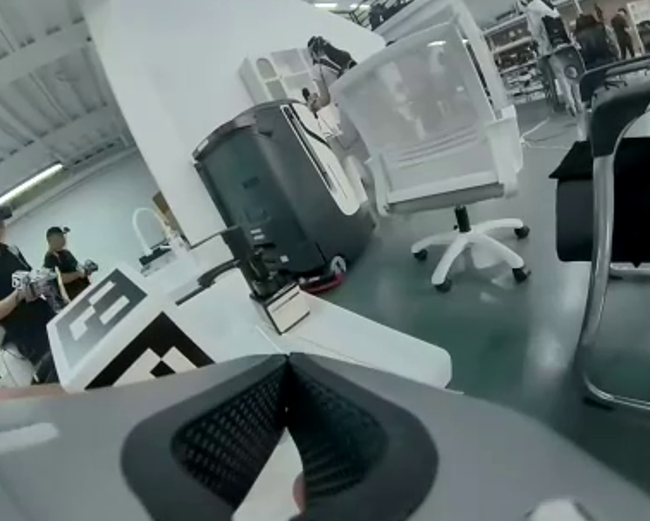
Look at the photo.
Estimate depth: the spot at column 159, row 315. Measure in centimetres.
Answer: The camera is separated from the spot at column 159, row 315 by 10.4 cm.
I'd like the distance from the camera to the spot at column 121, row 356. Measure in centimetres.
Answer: The spot at column 121, row 356 lies at roughly 9.0 cm from the camera.
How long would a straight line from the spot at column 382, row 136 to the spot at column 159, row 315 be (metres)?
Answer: The actual distance between the spot at column 382, row 136 and the spot at column 159, row 315 is close to 0.907 m.
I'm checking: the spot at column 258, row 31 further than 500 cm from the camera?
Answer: No
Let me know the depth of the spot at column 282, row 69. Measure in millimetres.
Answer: Relative to the camera, the spot at column 282, row 69 sits at a depth of 2290 mm.
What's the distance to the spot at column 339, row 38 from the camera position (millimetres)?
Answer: The z-distance from the camera to the spot at column 339, row 38 is 2835 mm.
